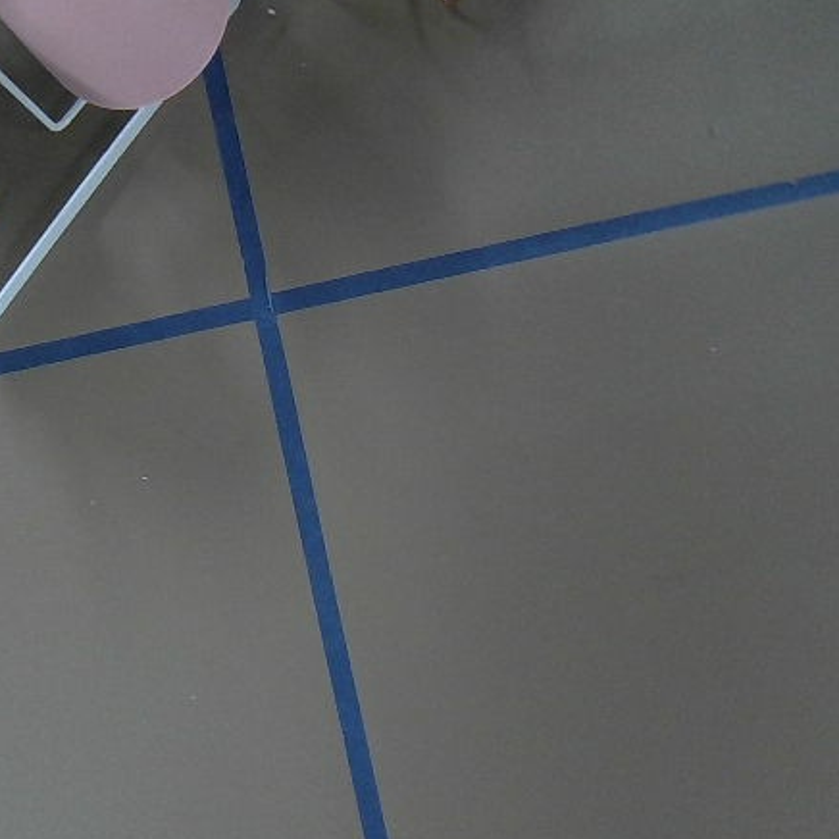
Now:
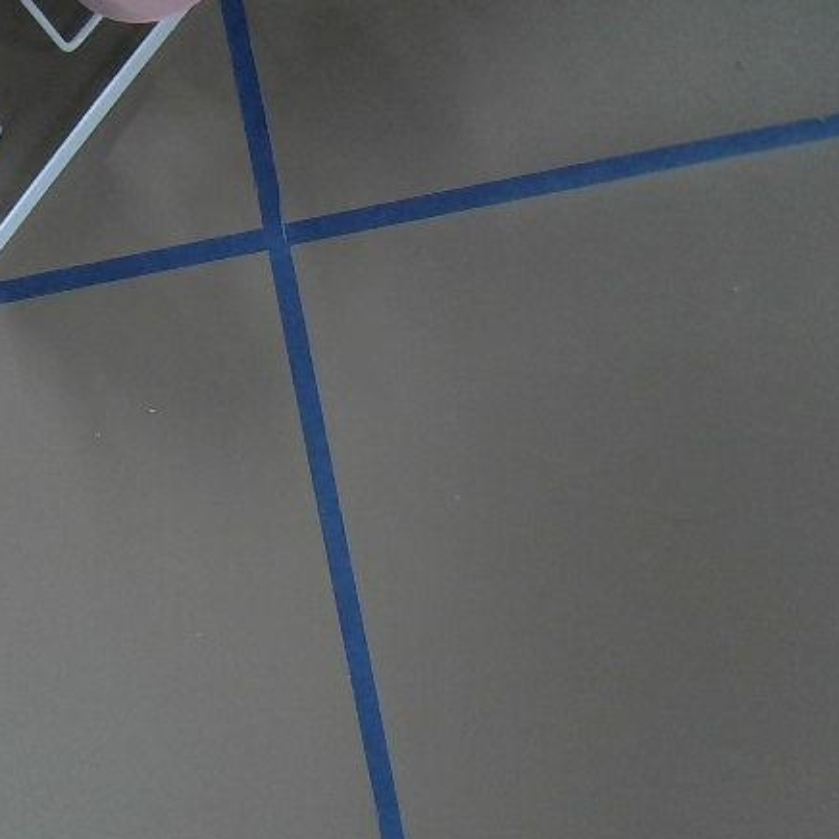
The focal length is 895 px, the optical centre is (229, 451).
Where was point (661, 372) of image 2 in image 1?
[642, 431]
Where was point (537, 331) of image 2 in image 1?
[520, 394]
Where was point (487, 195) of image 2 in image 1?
[468, 262]
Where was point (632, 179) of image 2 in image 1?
[609, 244]
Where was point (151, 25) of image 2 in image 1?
[133, 111]
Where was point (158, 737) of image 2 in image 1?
[157, 800]
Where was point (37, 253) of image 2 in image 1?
[30, 325]
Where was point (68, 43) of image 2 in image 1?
[56, 123]
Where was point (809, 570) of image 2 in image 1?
[793, 623]
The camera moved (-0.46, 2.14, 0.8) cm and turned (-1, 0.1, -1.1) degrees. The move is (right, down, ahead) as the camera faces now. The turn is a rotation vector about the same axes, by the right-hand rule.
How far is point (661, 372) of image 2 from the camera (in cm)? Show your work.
Match in image 1: (642, 431)
Lens distortion: small
Without the rotation = (642, 431) rotated by (1, -0.1, 1.1) degrees = (641, 423)
Parallax in y = 423 - 372 = 51 px
Pixels from centre = 423 - 451 = -28 px
Depth = (focal length × move down - pixels from centre × move ahead) / parallax = (895 × 2.14 - (-28) × 0.8) / 51 = (1915.3 - (-22.4)) / 51 = 1937.7 / 51 = 38.0 cm
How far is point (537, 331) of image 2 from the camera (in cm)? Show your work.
Match in image 1: (520, 394)
Lens distortion: small
Without the rotation = (520, 394) rotated by (1, -0.1, 1.1) degrees = (520, 384)
Parallax in y = 384 - 331 = 53 px
Pixels from centre = 384 - 451 = -67 px
Depth = (focal length × move down - pixels from centre × move ahead) / parallax = (895 × 2.14 - (-67) × 0.8) / 53 = (1915.3 - (-53.6)) / 53 = 1968.9 / 53 = 37.1 cm
